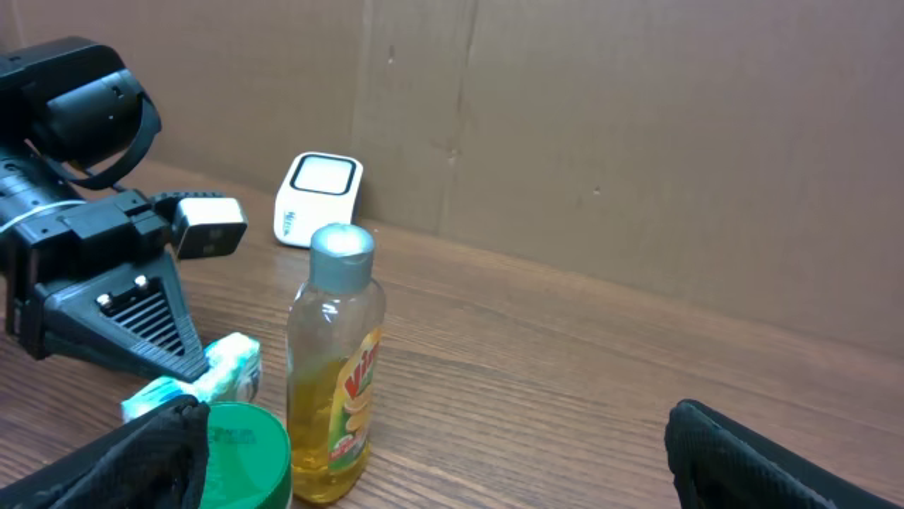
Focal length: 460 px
the white barcode scanner at (x=321, y=183) est. width: 9.0 cm
closer one (the white barcode scanner at (x=321, y=183), the yellow bottle at (x=341, y=301)): The yellow bottle
distance the yellow bottle at (x=341, y=301) to the white barcode scanner at (x=321, y=183): 37.2 cm
